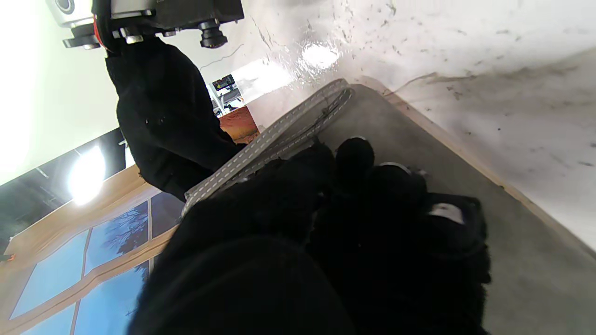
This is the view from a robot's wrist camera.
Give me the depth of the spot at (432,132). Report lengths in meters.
0.177 m.
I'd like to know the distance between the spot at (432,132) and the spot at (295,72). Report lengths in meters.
0.214 m.
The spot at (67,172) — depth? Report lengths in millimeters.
3244 mm.
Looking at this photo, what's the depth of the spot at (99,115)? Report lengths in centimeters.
104.1 cm.
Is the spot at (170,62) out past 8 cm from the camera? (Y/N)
Y.
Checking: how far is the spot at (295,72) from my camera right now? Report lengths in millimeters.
338 mm.
